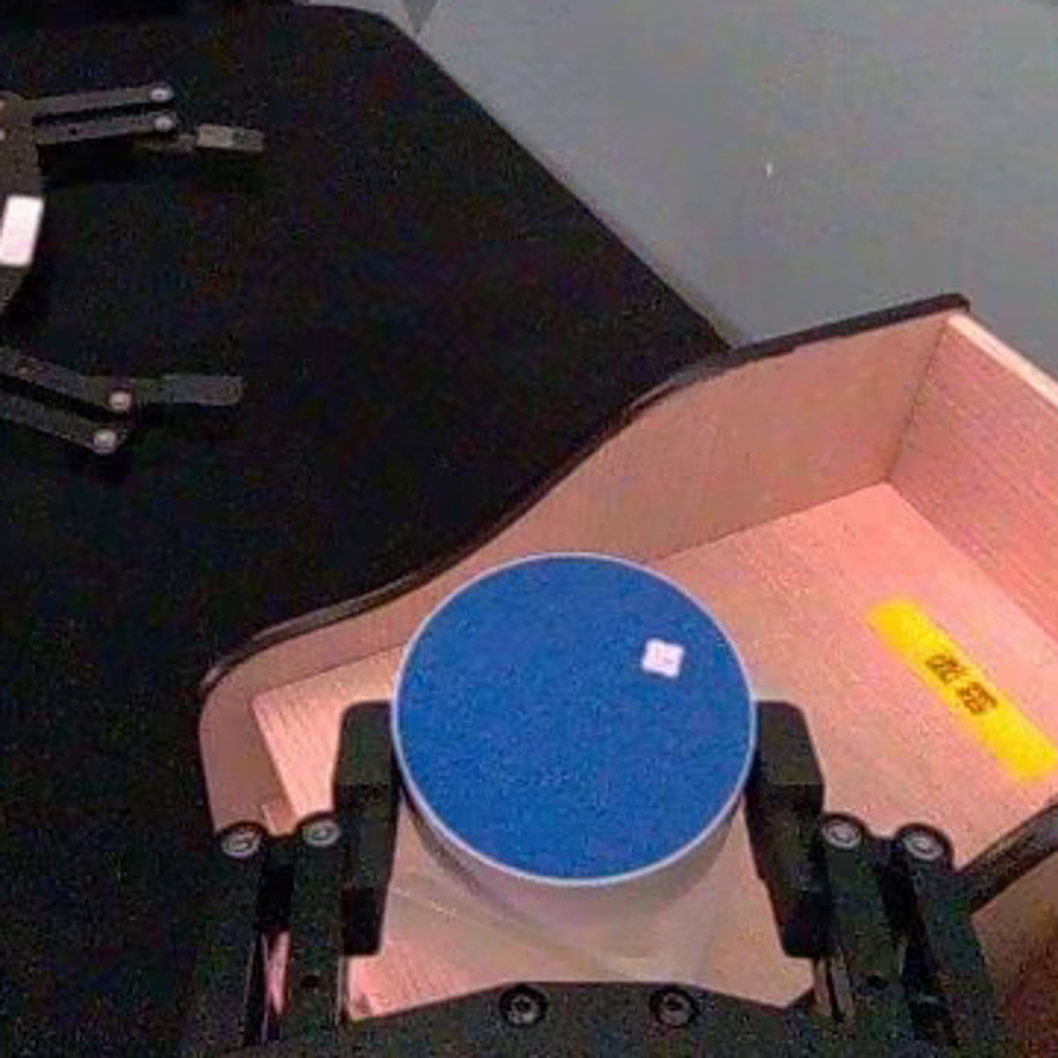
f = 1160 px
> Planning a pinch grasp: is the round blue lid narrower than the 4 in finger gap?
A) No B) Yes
B
